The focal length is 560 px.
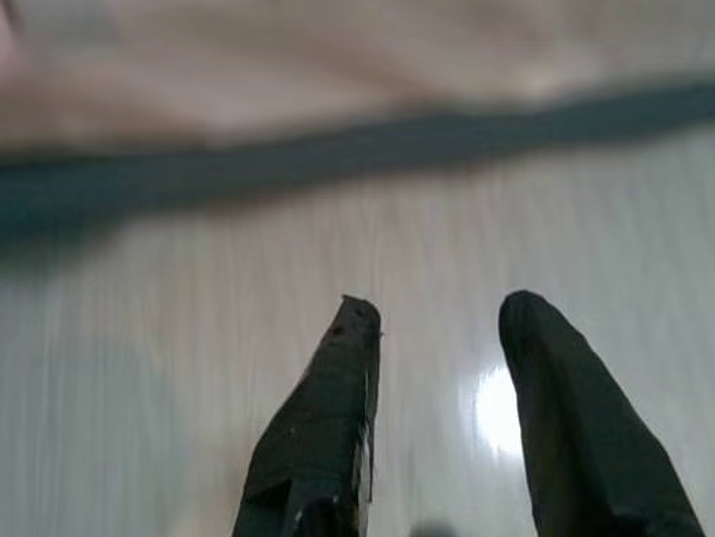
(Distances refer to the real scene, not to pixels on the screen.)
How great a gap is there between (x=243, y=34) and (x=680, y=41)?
1.380 feet

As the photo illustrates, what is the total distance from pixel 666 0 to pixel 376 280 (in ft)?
1.452

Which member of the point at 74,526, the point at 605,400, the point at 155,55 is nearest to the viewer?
the point at 605,400

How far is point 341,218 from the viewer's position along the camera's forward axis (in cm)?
76.6

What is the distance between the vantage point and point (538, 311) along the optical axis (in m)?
0.093

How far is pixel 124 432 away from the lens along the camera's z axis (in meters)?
0.707

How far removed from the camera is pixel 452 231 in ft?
2.434

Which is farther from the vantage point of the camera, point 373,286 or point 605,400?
point 373,286

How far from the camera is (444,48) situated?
1.649ft

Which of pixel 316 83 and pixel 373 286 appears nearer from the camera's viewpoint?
pixel 316 83

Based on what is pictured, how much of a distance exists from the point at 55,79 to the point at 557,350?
0.507 m

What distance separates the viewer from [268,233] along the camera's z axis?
772mm

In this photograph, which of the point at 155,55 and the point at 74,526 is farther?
the point at 74,526

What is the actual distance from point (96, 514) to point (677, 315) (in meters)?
0.761

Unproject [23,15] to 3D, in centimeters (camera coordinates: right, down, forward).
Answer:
(-24.9, -18.9, 41.9)

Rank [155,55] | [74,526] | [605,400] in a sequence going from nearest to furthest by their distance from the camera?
1. [605,400]
2. [155,55]
3. [74,526]

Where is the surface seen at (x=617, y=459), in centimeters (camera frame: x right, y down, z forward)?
(3.1, 2.3, 6.4)

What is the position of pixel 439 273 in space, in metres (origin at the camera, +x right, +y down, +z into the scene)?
(0.107, 0.007, 0.728)

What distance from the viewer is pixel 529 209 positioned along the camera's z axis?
29.10 inches

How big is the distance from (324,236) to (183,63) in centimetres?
33.2

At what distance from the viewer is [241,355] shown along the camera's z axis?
729mm

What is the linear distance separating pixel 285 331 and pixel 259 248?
0.123 metres

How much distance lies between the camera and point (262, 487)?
6.4 centimetres
